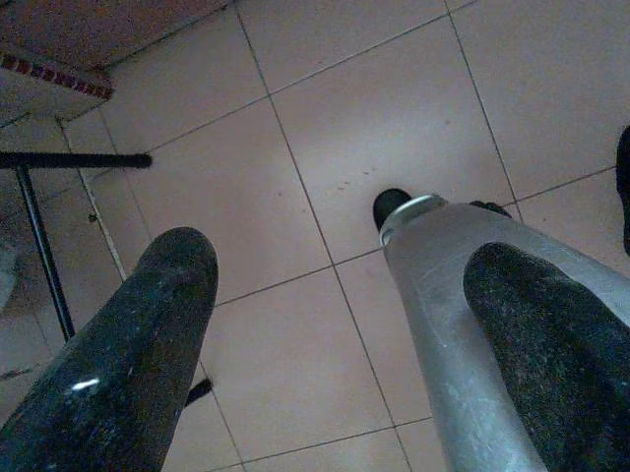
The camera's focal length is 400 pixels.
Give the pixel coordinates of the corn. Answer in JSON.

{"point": null}

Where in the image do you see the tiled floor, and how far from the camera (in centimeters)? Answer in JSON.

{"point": [325, 118], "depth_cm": 60}

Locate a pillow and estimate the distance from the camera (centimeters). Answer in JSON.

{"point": null, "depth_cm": null}

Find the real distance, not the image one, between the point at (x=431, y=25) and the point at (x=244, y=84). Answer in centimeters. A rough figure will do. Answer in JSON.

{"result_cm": 28}

